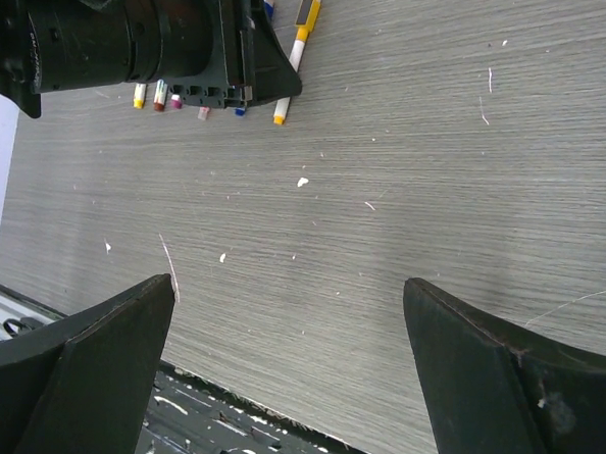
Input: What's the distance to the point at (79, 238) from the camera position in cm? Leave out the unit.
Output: 51.3
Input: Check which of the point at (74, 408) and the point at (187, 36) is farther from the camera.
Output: point at (187, 36)
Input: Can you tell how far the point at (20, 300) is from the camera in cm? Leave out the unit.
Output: 58.7
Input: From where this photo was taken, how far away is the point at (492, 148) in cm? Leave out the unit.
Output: 26.1
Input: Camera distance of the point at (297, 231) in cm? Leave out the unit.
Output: 33.3
